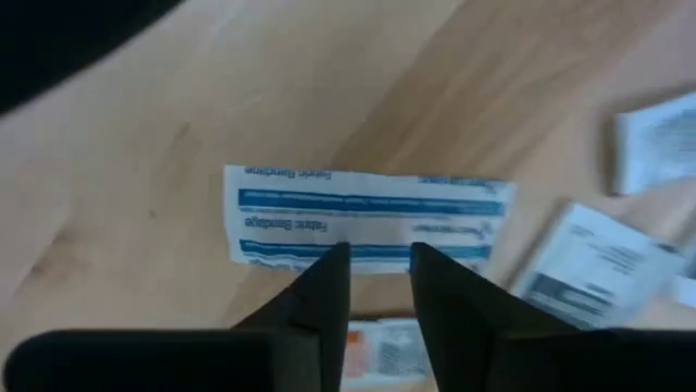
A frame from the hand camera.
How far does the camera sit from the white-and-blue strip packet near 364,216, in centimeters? In this image, the depth of the white-and-blue strip packet near 364,216 is roughly 11.7cm.
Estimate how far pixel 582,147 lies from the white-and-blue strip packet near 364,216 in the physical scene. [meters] The real-world distance between the white-and-blue strip packet near 364,216 and pixel 582,147 is approximately 0.075m.
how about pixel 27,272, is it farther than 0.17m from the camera no
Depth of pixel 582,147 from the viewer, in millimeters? In camera coordinates, pixel 582,147 has a depth of 115mm.
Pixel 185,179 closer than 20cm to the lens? yes
